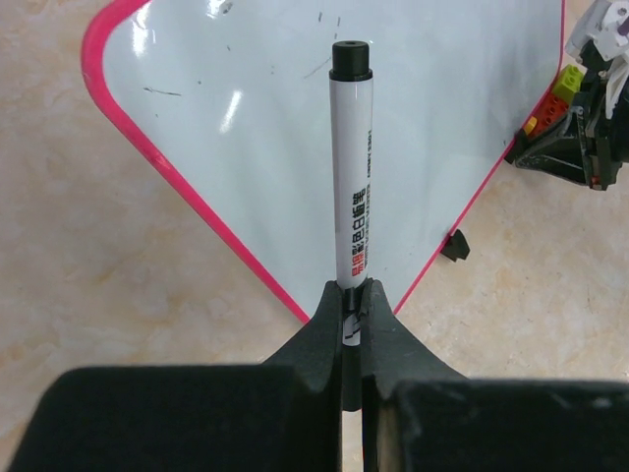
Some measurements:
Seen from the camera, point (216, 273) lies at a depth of 37.6 cm.
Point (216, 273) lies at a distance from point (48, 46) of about 25.2 cm.
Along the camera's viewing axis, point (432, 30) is 29.2 cm out.
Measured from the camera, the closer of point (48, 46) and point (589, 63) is point (589, 63).
